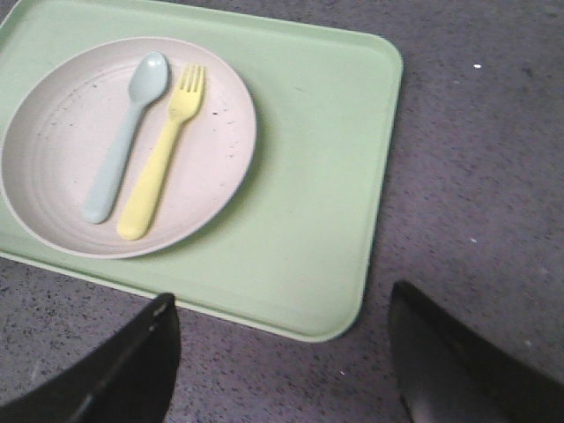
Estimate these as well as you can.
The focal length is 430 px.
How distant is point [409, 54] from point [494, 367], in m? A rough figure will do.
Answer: 0.37 m
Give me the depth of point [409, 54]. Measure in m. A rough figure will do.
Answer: 0.40 m
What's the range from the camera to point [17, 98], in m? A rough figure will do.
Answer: 0.39 m
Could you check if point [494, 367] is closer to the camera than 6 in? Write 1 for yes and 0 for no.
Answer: 1
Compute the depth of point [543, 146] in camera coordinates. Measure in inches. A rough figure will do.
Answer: 14 in
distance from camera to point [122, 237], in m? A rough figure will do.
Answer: 0.32 m
